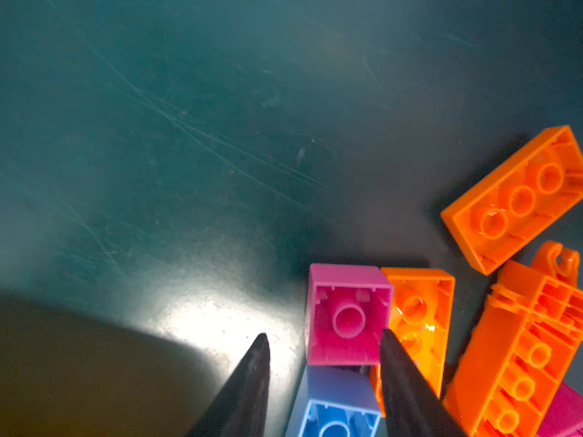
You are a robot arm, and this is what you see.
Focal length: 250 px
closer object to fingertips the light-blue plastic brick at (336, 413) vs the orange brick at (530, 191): The light-blue plastic brick.
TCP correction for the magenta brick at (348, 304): Right: 1.3 centimetres; up: 1.0 centimetres.
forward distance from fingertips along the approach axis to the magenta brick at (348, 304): 0.9 centimetres.
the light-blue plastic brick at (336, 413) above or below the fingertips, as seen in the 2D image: Below.
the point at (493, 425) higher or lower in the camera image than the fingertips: Lower.
